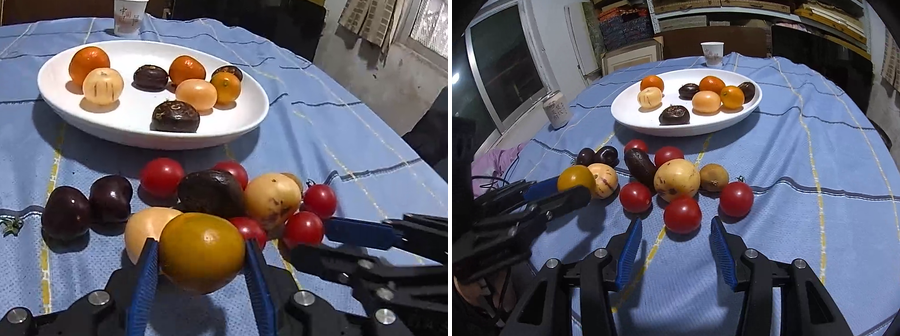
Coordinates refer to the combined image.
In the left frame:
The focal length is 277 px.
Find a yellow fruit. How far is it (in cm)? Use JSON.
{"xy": [202, 250], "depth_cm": 10.6}
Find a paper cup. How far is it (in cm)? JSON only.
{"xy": [130, 15], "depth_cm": 47.0}
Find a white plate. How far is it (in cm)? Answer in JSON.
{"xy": [154, 134], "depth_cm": 19.3}
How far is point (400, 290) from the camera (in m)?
0.086
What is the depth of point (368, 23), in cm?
117.1
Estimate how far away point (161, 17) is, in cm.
125.1
